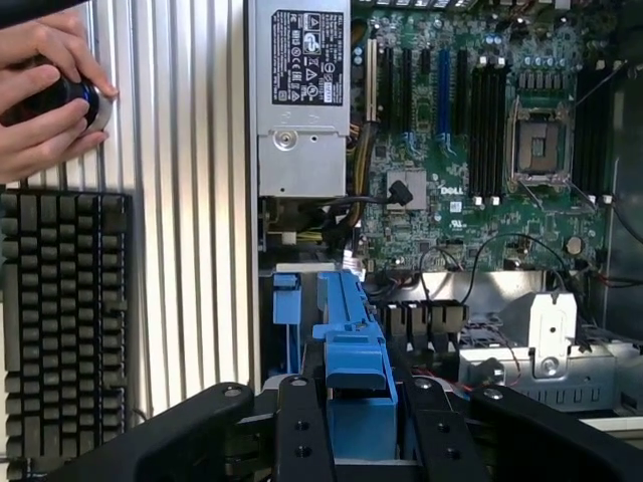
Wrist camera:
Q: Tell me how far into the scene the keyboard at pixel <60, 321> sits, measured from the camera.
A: 41.9 cm
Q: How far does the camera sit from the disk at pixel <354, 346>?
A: 12.4 cm
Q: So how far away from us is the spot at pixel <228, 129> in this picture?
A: 44.2 cm
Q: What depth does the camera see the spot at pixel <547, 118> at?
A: 44.8 cm
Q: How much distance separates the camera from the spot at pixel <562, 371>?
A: 39.5 cm
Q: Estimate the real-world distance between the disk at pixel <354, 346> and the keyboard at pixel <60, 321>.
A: 41.7 cm
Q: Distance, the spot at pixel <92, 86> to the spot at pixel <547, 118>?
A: 49.8 cm
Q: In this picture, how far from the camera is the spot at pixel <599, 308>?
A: 47.6 cm
